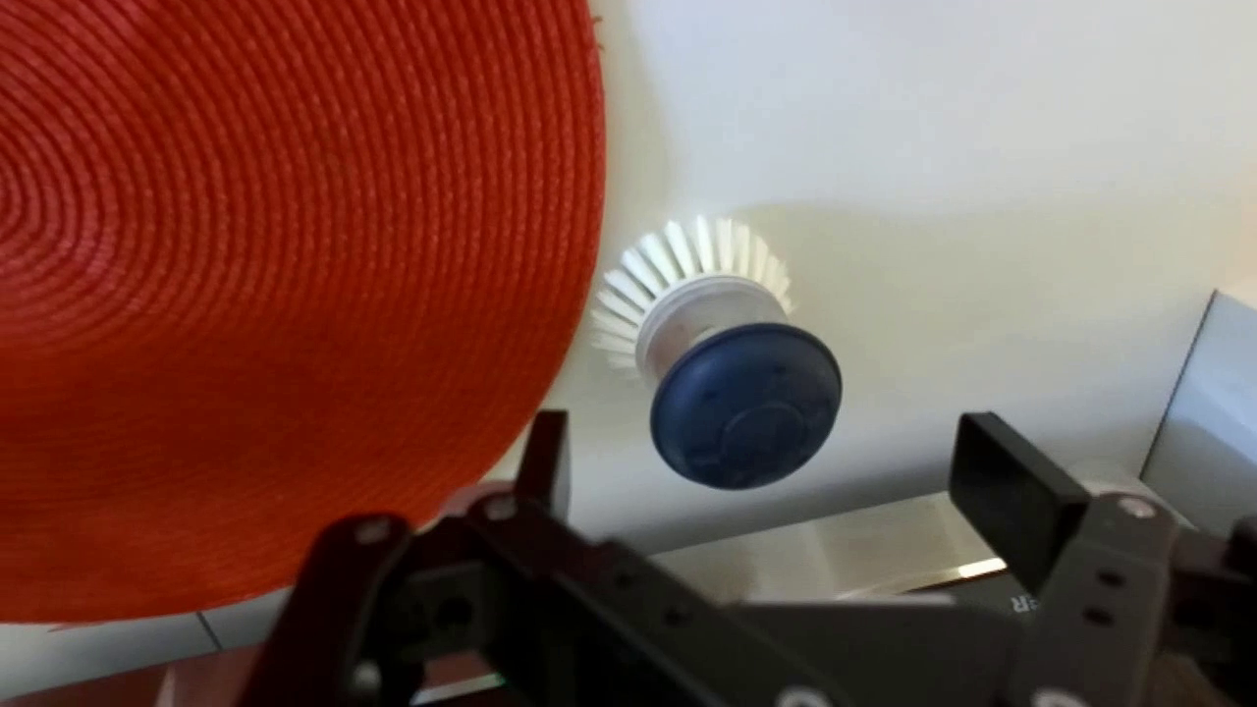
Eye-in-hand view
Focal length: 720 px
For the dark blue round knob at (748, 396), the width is 5.6 cm.
